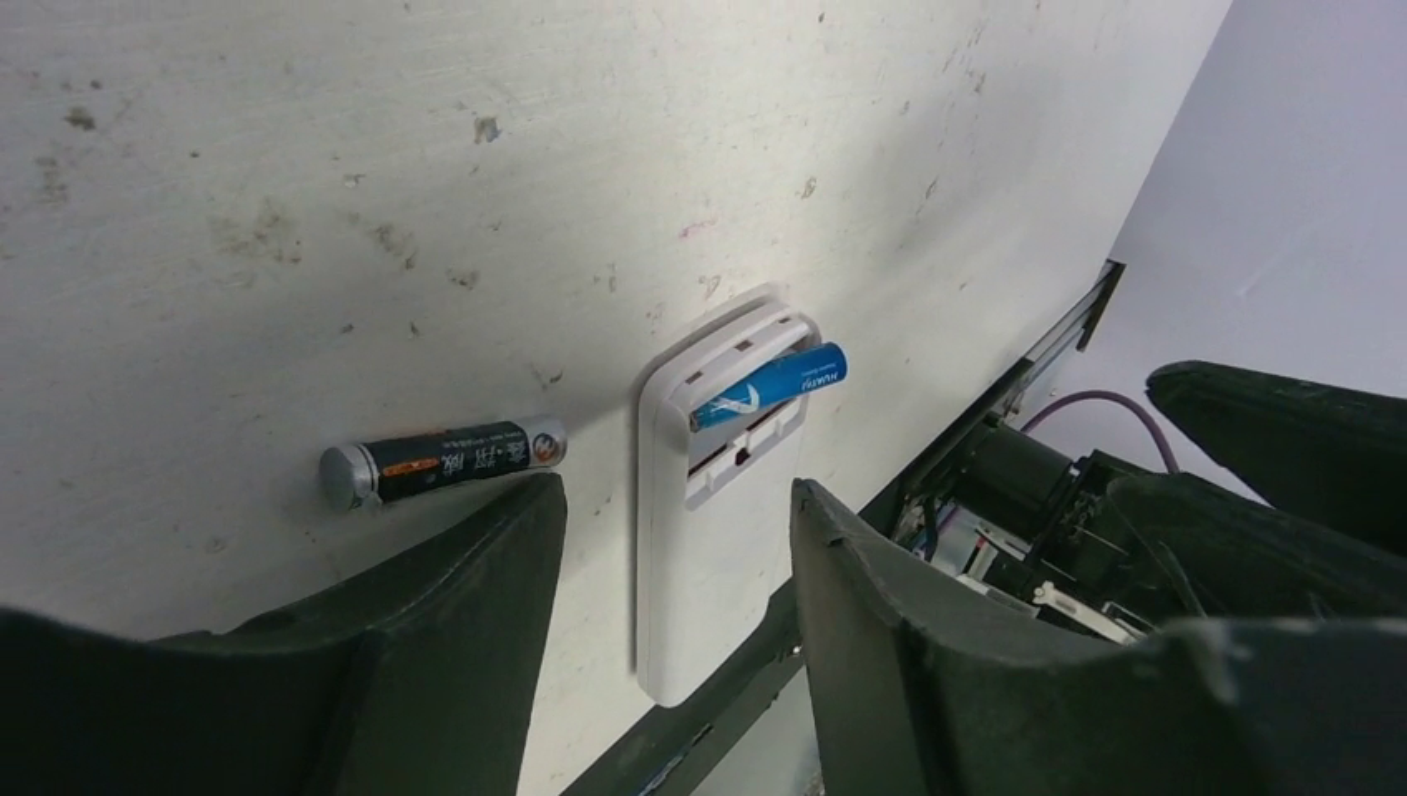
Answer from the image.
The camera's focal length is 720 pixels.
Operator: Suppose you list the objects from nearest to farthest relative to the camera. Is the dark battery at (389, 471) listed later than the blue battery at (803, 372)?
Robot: No
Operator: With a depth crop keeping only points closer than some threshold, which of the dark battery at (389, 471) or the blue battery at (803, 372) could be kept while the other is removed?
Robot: The dark battery
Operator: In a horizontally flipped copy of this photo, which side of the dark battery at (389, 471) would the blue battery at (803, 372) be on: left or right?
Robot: Left
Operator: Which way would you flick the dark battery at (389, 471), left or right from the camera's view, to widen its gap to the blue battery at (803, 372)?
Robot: Left
